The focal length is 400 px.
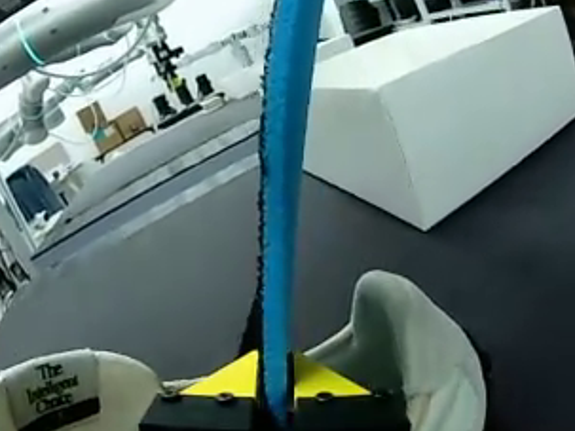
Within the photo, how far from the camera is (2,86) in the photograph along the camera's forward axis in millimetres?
495

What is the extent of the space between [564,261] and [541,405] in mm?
123

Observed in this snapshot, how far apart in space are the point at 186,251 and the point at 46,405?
1.494ft

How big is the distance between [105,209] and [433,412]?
1.163 metres

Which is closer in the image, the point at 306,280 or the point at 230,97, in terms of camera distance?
the point at 306,280

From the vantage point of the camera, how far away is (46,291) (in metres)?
0.685

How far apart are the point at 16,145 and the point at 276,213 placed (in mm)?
1865

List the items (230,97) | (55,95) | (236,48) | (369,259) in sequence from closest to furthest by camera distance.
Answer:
1. (369,259)
2. (55,95)
3. (230,97)
4. (236,48)

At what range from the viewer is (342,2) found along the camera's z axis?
173.51 inches

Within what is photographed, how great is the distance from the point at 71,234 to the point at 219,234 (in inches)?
28.59

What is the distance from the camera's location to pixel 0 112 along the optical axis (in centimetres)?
362.4

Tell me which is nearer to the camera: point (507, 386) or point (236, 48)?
point (507, 386)

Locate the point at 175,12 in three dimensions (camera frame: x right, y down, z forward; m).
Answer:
(-1.276, -2.329, 4.028)

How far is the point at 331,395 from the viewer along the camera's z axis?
0.087m

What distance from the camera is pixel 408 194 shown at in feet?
1.151

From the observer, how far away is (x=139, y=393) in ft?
0.421

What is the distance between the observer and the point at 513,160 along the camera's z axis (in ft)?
1.231

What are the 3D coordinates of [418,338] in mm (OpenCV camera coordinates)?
(41, 38, 116)

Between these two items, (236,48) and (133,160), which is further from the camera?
(236,48)

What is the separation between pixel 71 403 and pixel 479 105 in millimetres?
378

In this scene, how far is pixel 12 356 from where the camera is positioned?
0.484 metres

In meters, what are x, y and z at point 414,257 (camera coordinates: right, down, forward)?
(0.111, 0.037, 0.334)

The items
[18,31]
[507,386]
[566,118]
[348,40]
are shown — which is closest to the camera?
[507,386]
